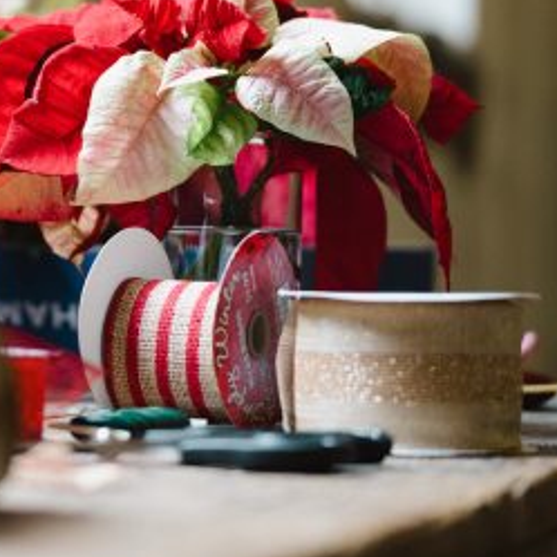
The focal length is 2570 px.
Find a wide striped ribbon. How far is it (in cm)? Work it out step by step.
Position in the image: (162, 345)
Opposite edges: (148, 280), (175, 406)
Size in the image = √((175 - 148)² + (406 - 280)²) = 129 px
Actual size ≈ 6.4 cm
Distance = focal length · actual size / size in the image = 2570 · 6.4 / 129 = 127.5 cm
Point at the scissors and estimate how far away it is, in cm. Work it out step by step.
Position in the image: (222, 444)
Opposite edges: (52, 426), (388, 452)
Size in the image = √((388 - 52)² + (452 - 426)²) = 337 px
Actual size ≈ 14.6 cm
Distance = focal length · actual size / size in the image = 2570 · 14.6 / 337 = 111.3 cm
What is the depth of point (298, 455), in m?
1.088
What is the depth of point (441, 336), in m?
1.163
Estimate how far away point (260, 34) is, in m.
1.293
